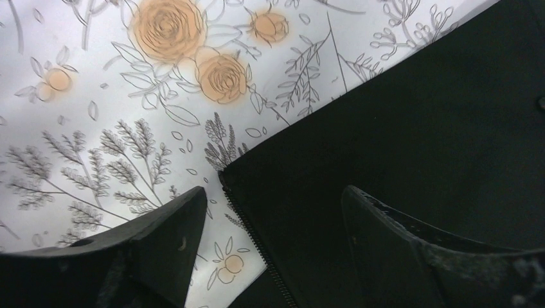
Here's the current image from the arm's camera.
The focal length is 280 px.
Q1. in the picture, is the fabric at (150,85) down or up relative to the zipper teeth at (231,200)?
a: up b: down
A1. a: up

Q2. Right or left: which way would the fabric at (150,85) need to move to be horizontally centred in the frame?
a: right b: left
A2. a: right

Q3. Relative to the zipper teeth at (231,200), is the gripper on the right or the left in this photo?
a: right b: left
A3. a: right

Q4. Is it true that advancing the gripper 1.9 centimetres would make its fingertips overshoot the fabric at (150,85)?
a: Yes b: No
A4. b: No

